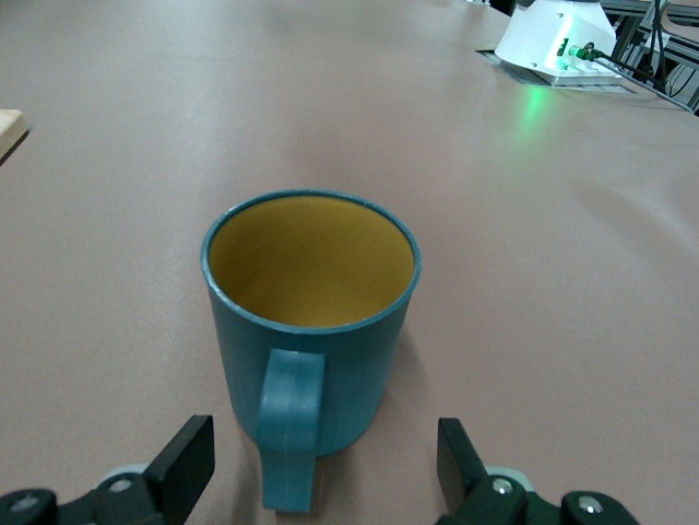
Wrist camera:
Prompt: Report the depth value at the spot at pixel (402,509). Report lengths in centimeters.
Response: 18.2

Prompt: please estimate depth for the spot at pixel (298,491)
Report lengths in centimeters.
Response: 14.8

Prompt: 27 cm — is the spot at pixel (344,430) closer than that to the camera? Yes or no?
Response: yes

